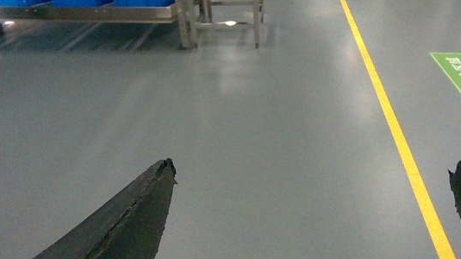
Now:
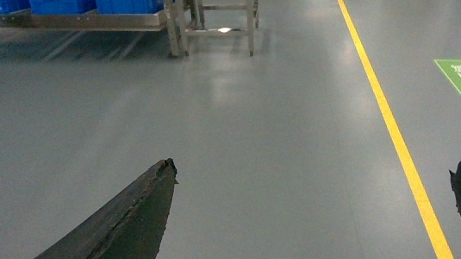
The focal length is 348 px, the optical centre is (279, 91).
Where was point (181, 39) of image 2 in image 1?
[191, 31]
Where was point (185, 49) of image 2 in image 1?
[194, 41]
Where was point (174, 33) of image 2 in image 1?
[184, 25]
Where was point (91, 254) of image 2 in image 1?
on the gripper
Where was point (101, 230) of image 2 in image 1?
on the gripper
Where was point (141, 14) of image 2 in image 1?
[155, 7]
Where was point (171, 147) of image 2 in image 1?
[183, 127]
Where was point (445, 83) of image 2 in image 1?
[439, 74]
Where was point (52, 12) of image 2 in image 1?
[72, 5]
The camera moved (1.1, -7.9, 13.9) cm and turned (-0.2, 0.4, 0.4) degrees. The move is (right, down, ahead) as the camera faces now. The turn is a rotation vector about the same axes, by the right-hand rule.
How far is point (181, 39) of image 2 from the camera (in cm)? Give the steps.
Same point in image 1: (191, 31)
Lens distortion: small
With the camera's turn undone = (191, 31) rotated by (0.2, -0.4, -0.4) degrees = (188, 30)
Disparity in y = 30 − 39 = -9 px, too small to triangulate
Estimated depth ≈ 242.6 cm
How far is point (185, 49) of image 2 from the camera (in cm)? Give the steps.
Same point in image 1: (194, 41)
Lens distortion: small
With the camera's turn undone = (194, 41) rotated by (0.2, -0.4, -0.4) degrees = (191, 40)
Disparity in y = 40 − 49 = -9 px, too small to triangulate
Estimated depth ≈ 246.8 cm
